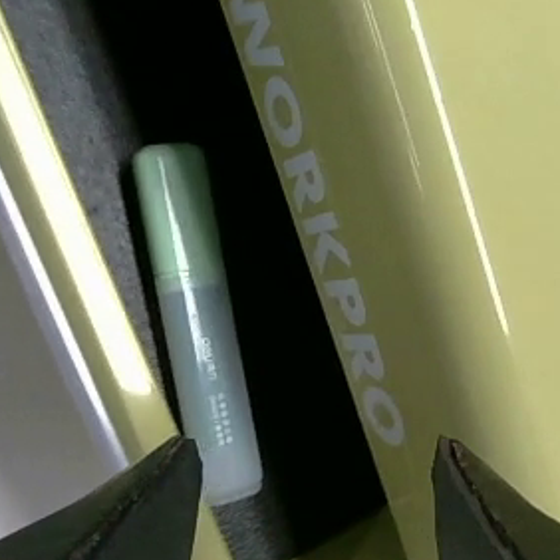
Q1. In the real world, how wide is the mint green marker at (173, 185) in cm? No need to be exact.
A1. 2 centimetres

Q2. The mint green marker at (173, 185) — how long is it in cm? No need to be exact.
A2. 12 centimetres

Q3. What distance separates the mint green marker at (173, 185) from the camera in cm? No need to be exact.
A3. 24 centimetres

